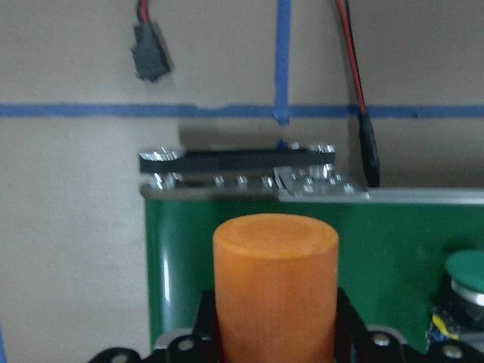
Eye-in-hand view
<question>Is the green button sitting left or right of the fingertips? Reply in plain English.</question>
<answer>Right, I think.</answer>
<question>Would moving the gripper 0.02 metres in its pointing direction leave it still before the green button? Write 1 for yes and 0 for no.</question>
<answer>1</answer>
